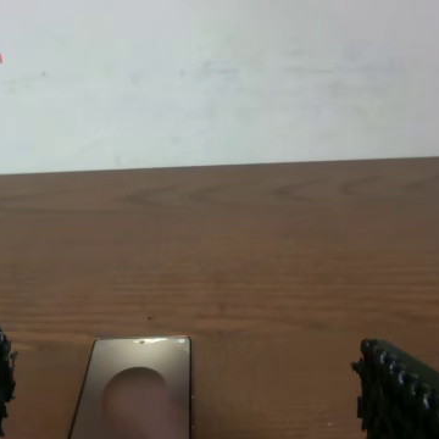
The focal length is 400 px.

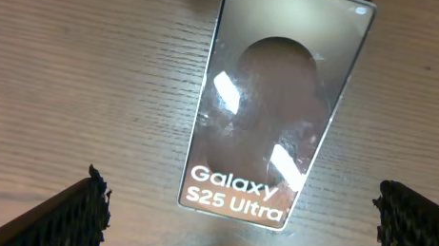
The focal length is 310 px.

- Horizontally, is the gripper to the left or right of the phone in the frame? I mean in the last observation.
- left
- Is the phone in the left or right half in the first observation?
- left
